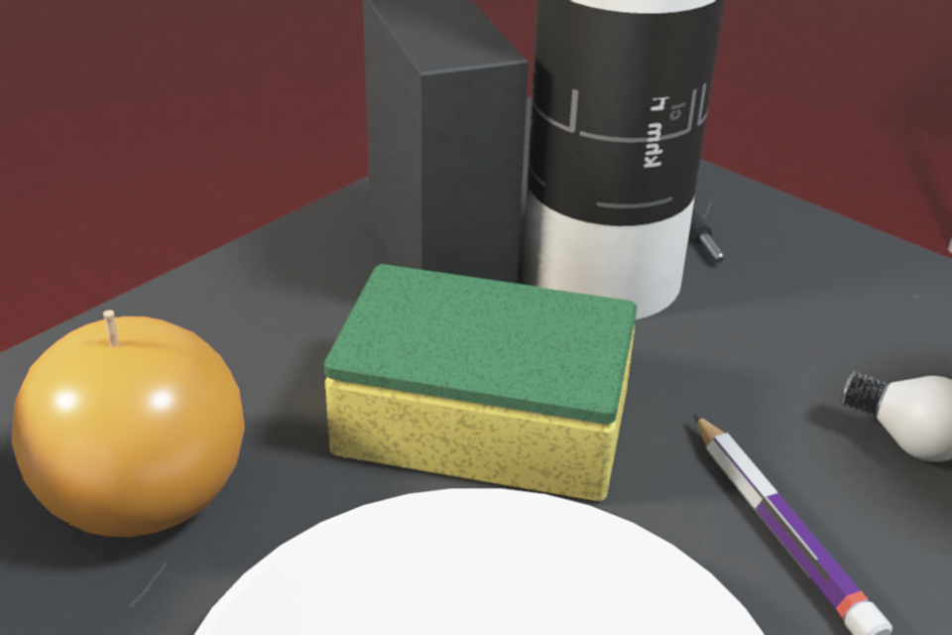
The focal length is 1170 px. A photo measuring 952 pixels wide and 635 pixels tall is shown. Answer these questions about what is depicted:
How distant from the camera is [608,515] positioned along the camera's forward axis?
311mm

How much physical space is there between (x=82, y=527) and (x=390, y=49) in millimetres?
183

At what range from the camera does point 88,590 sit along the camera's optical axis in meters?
0.313

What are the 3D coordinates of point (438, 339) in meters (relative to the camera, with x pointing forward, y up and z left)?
(0.346, -0.007, 0.011)

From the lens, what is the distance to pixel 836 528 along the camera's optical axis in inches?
13.33

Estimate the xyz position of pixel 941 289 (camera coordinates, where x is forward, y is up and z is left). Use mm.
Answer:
(440, 11, -176)

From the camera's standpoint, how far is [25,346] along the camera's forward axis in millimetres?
398

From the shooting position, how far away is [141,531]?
31.3cm

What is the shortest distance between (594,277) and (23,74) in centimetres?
212.3

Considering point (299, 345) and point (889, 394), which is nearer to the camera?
point (889, 394)

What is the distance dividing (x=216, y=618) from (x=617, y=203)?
190 mm

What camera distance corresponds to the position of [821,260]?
45.4 centimetres

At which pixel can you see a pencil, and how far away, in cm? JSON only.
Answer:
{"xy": [794, 535], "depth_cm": 32.5}

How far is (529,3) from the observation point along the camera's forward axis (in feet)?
8.635

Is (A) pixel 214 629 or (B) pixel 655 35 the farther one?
(B) pixel 655 35

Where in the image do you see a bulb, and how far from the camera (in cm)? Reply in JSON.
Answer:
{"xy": [908, 412], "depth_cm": 35.2}

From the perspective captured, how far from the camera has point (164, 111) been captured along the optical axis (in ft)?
7.062

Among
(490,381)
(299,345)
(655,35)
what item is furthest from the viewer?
(299,345)

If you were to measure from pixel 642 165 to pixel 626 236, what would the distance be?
2.8 centimetres
